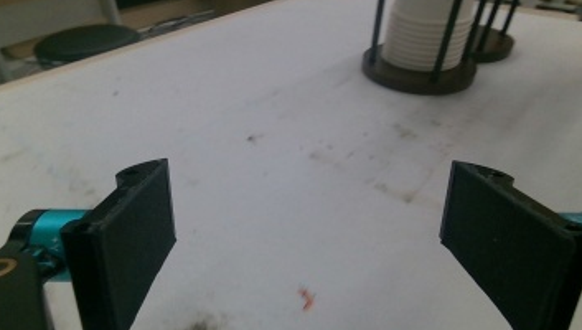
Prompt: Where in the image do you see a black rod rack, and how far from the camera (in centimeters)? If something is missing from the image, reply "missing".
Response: (419, 76), 32.7 cm

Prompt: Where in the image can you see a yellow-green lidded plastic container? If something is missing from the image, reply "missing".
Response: missing

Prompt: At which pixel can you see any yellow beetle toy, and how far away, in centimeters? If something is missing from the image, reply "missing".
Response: missing

